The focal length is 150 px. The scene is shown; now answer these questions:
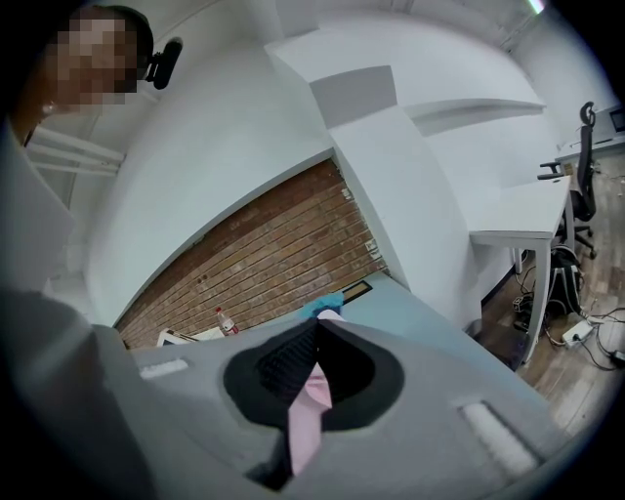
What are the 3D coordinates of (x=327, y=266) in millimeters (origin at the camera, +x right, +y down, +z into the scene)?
(66, 110, 798)

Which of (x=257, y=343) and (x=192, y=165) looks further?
(x=192, y=165)

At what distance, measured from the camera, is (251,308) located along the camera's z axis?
2.792 ft

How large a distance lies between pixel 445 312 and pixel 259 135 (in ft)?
4.335

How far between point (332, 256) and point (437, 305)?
0.596m

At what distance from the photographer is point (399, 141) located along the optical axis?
52.8cm

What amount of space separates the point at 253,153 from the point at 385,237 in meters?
0.751

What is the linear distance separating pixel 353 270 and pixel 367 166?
0.525 m

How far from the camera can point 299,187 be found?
0.772 m

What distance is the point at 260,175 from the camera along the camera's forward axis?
647 mm

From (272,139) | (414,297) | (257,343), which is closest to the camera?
(257,343)

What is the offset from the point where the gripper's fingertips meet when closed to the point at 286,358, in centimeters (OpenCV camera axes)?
(-0.9, 0.8, -3.8)

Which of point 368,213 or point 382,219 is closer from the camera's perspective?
point 382,219

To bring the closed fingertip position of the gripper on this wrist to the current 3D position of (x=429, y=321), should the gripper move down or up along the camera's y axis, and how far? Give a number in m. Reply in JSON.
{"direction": "down", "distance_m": 0.142}

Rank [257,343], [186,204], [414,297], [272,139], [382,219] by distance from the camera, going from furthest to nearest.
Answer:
[186,204]
[272,139]
[382,219]
[414,297]
[257,343]

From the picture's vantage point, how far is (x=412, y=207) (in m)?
0.553

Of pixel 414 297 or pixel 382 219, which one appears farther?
pixel 382 219

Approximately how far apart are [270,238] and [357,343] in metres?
0.792

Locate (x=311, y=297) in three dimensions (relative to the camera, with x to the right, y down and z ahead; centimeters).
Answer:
(-2.6, 29.4, 81.9)

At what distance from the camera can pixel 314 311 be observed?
615 mm

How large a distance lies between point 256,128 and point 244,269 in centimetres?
79.3

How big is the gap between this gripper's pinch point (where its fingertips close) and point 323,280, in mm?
716

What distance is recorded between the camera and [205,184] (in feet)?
2.191

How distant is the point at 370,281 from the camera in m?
0.693

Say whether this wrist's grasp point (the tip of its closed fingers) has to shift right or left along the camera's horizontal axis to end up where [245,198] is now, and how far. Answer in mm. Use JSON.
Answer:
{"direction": "left", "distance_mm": 345}

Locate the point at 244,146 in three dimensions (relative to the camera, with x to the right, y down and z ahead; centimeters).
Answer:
(-36.7, -51.2, 63.9)

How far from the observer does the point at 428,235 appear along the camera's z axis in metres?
0.556
